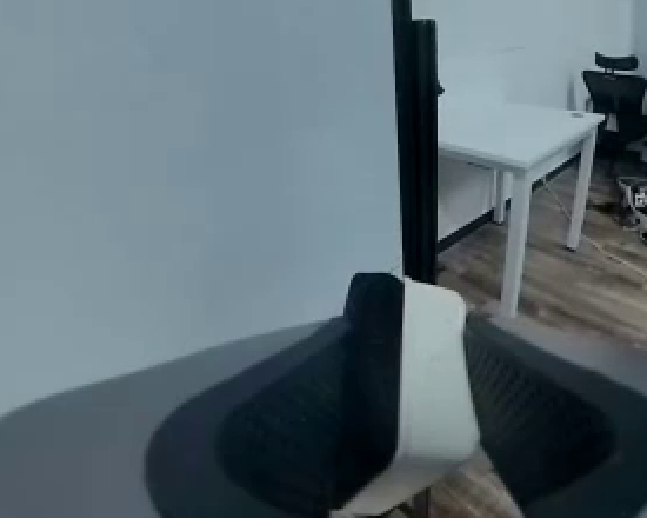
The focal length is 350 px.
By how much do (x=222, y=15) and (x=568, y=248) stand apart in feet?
7.05

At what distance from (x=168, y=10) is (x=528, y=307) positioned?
172.6cm

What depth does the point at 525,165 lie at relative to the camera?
99.7cm

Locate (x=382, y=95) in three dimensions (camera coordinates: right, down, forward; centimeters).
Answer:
(4.3, -12.6, 25.2)

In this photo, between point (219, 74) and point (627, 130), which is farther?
point (627, 130)

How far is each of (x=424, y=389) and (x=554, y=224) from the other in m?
2.34

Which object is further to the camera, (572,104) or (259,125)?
(572,104)

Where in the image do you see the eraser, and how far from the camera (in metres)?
(429, 396), 0.112 metres

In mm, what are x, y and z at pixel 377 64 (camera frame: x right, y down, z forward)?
(38, -145, 237)

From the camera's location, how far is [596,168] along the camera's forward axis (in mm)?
2444

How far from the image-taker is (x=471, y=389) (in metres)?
0.11

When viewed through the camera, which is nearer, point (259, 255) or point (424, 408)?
point (424, 408)

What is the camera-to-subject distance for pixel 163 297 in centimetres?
23.1

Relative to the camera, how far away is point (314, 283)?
29.6 cm

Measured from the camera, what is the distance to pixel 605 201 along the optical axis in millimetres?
2035

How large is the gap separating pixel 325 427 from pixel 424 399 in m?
0.03

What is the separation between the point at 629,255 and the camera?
1.58 m

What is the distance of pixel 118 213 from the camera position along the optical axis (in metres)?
0.19
